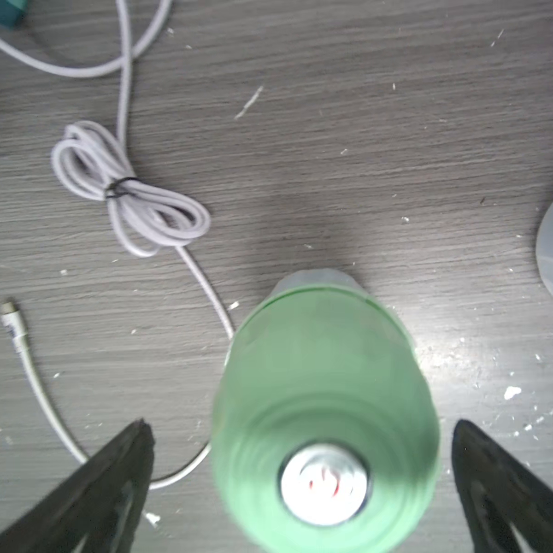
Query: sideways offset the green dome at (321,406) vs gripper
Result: Right: 0.8 cm
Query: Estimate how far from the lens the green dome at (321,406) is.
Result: 8.7 cm
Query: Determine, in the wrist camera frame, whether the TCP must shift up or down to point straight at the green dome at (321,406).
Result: Up
